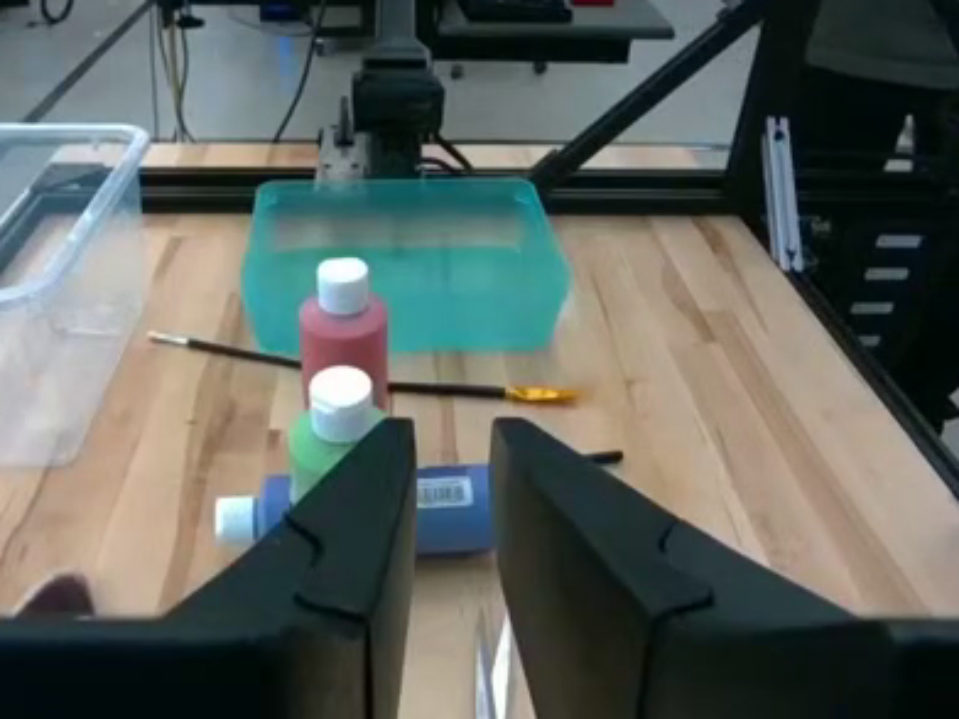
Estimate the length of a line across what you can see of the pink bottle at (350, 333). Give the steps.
Physical size ~ 4.7 cm
Edge pixels: (299, 335), (385, 332)
Size in pixels = sqrt((385 - 299)**2 + (335 - 332)**2) = 86 px
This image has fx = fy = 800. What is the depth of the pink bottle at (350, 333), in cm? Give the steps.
Distance from the camera = focal length * physical size / size in pixels = 800 * 4.7 / 86 = 43.7 cm
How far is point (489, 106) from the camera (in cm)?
334.4
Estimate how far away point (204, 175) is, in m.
0.87
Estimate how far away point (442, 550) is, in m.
0.45
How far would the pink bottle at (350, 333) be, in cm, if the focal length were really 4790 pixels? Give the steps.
Distance from the camera = focal length * physical size / size in pixels = 4790 * 4.7 / 86 = 261.8 cm
